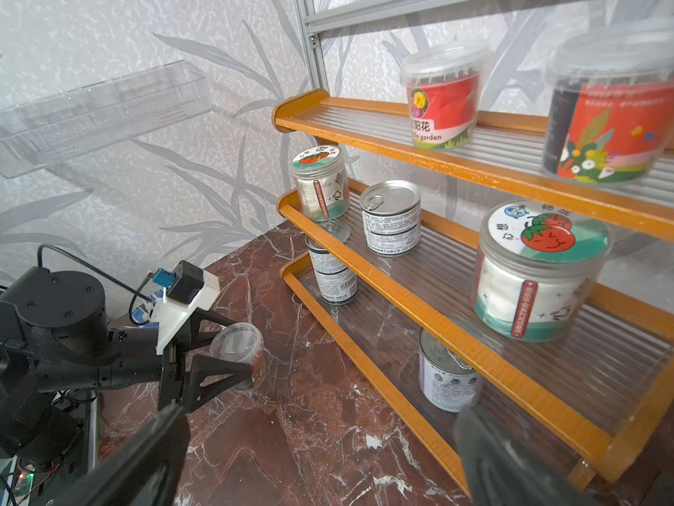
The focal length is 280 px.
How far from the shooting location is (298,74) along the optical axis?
0.733 meters

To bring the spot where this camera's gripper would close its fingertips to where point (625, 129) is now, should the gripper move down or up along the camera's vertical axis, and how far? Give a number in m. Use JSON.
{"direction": "up", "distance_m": 0.112}

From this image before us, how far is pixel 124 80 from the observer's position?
540 mm

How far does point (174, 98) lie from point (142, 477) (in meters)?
0.713

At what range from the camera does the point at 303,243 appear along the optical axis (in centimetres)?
70.2

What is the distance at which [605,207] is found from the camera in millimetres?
161

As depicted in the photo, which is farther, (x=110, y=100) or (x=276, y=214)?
(x=276, y=214)

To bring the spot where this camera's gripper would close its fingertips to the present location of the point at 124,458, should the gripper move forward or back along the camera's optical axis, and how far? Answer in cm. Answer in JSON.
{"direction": "back", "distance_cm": 2.7}

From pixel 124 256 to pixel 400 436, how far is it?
2.268 feet

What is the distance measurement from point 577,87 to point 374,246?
24.3cm

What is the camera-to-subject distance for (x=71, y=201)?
1.834 ft

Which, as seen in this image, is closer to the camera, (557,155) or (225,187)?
(557,155)

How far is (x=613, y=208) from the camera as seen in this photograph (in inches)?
6.27

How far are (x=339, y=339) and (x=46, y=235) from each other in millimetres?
636

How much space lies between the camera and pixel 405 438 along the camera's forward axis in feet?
1.178

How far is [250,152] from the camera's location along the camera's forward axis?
0.736 m

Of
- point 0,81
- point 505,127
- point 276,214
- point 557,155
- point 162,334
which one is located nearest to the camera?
point 557,155

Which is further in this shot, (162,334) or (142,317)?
(142,317)

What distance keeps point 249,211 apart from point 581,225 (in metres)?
0.725

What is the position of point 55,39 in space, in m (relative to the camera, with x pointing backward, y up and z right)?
(-0.471, 0.350, -0.496)

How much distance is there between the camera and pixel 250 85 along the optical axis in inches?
26.69

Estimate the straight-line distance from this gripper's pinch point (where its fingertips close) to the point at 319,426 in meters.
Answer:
0.336

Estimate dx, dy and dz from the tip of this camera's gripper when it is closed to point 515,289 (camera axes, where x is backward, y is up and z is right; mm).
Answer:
(-138, 24, 145)

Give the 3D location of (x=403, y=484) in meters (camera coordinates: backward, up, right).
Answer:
(-0.326, -0.245, 0.075)

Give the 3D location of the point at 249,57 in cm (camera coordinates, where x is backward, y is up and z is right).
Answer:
(-65.4, 42.6, -20.7)

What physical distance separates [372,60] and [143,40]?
0.460 metres

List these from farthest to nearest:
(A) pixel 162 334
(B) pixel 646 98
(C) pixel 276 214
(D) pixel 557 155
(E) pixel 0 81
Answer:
(C) pixel 276 214, (E) pixel 0 81, (A) pixel 162 334, (D) pixel 557 155, (B) pixel 646 98
